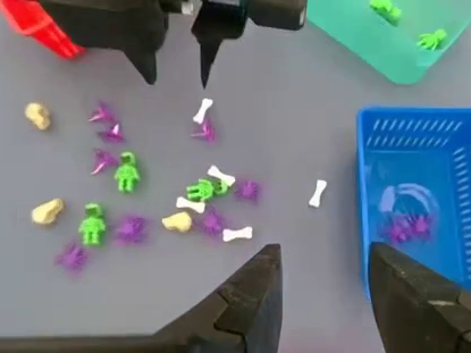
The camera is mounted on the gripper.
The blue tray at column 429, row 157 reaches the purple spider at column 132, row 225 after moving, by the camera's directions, 26.3 centimetres left, 6.1 centimetres down and 3.1 centimetres back.
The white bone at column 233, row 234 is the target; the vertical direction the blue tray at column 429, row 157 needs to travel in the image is down.
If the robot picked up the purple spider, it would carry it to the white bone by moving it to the right in the frame.
